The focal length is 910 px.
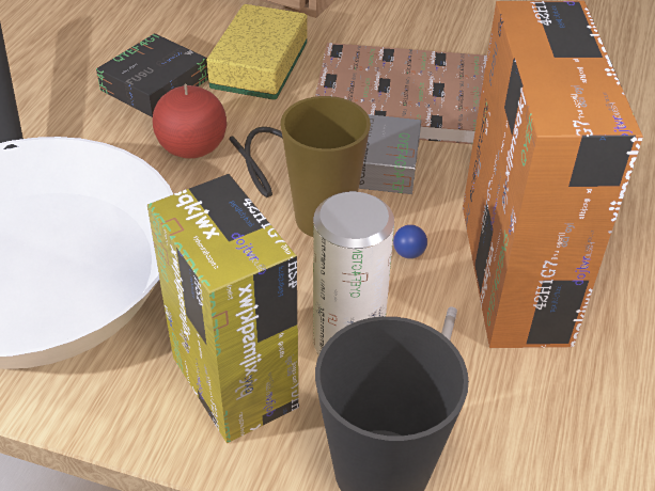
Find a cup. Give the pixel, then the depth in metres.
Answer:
(323, 164), 0.699 metres

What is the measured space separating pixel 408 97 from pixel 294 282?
383mm

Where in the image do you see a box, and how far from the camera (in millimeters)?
(229, 303), 531 millimeters

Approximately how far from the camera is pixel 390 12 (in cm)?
102.4

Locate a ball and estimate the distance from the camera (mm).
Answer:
(410,241), 734 mm

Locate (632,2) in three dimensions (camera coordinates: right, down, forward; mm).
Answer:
(349, -278, 1046)

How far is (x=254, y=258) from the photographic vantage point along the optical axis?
53.4 cm

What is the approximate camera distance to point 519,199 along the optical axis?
0.588m

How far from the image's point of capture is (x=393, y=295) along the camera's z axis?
2.379 feet

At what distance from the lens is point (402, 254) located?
74.2 centimetres

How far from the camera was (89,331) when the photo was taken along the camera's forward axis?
25.08 inches

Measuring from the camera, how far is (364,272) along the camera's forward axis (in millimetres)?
597

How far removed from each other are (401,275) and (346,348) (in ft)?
0.593

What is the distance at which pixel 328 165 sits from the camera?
700 mm

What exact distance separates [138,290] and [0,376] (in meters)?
0.121

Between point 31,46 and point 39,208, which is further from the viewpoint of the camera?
point 31,46

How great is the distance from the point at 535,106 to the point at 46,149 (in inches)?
17.08

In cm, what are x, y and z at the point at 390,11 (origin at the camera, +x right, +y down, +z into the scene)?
(7.1, -26.4, 102.6)

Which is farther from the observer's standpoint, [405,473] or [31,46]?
[31,46]

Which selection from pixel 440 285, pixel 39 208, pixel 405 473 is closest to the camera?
pixel 405 473
